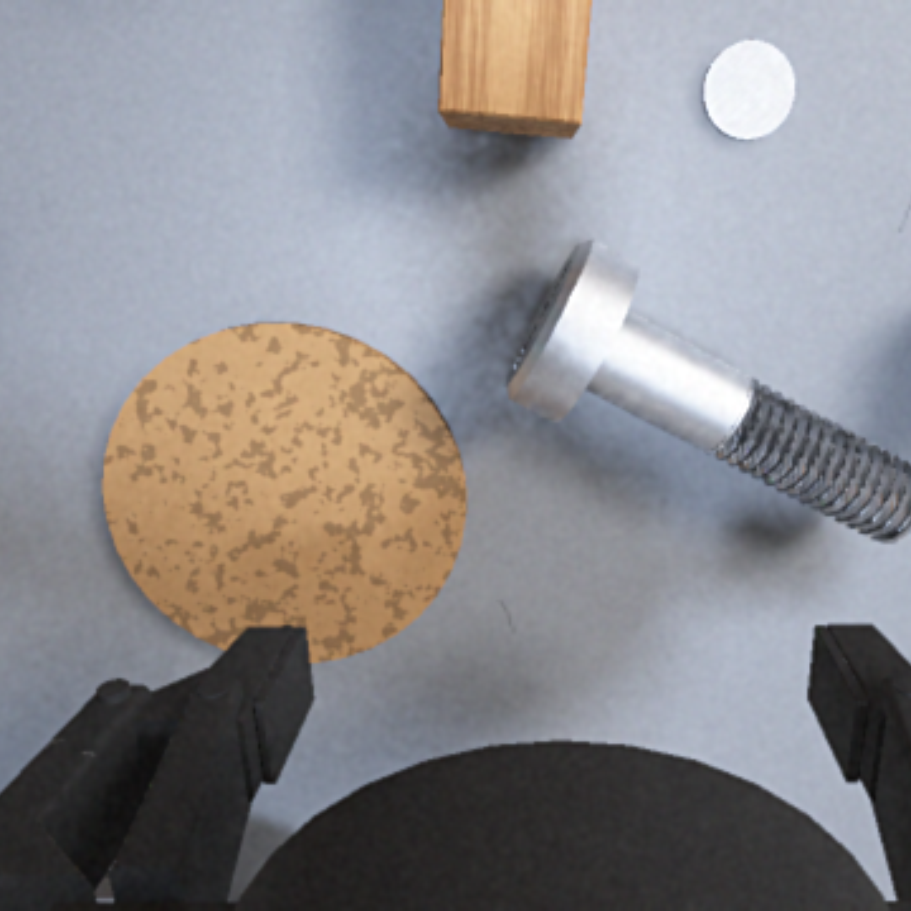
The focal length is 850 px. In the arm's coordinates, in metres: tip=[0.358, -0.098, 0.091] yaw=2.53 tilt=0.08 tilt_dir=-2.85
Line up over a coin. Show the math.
Coin: at (747, 89)
Going straight down, the gripper lands at: (546, 534)
Error right in the image: about 0.046 m
Error up in the image: about 0.104 m
Image right, in the arm's axes = (cos(yaw), sin(yaw)) = (cos(2.53), sin(2.53)) = (-0.819, 0.574)
Image up, in the arm's axes = (-sin(yaw), cos(yaw)) = (-0.574, -0.819)
Move = error right * image right + error up * image up = 0.046 * (-0.819, 0.574) + 0.104 * (-0.574, -0.819) = (-0.097, -0.059) m
Goal = tip + move = (0.358, -0.098) + (-0.097, -0.059) = (0.261, -0.157) m
Length of the move = sqrt((-0.097)^2 + (-0.059)^2) = 0.114 m
Lined up before the move (within 0.02 m)? 0.114 >= 0.02, so no
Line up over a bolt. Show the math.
Bolt: at (702, 401)
Going straight down, the gripper lands at: (546, 534)
Error right in the image: about 0.032 m
Error up in the image: about 0.040 m
Image right, in the arm's axes = (cos(yaw), sin(yaw)) = (cos(2.53), sin(2.53)) = (-0.819, 0.574)
Image up, in the arm's axes = (-sin(yaw), cos(yaw)) = (-0.574, -0.819)
Move = error right * image right + error up * image up = 0.032 * (-0.819, 0.574) + 0.040 * (-0.574, -0.819) = (-0.049, -0.014) m
Goal = tip + move = (0.358, -0.098) + (-0.049, -0.014) = (0.309, -0.112) m
Length of the move = sqrt((-0.049)^2 + (-0.014)^2) = 0.051 m
Lined up before the move (within 0.02 m)? 0.051 >= 0.02, so no
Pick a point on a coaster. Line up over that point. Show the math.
Coaster: at (284, 489)
Going straight down, the gripper lands at: (546, 534)
Error right in the image: about -0.063 m
Error up in the image: about 0.015 m
Image right, in the arm's axes = (cos(yaw), sin(yaw)) = (cos(2.53), sin(2.53)) = (-0.819, 0.574)
Image up, in the arm's axes = (-sin(yaw), cos(yaw)) = (-0.574, -0.819)
Move = error right * image right + error up * image up = -0.063 * (-0.819, 0.574) + 0.015 * (-0.574, -0.819) = (0.043, -0.048) m
Goal = tip + move = (0.358, -0.098) + (0.043, -0.048) = (0.401, -0.146) m
Length of the move = sqrt(0.043^2 + (-0.048)^2) = 0.064 m
Lined up before the move (within 0.02 m)? 0.064 >= 0.02, so no
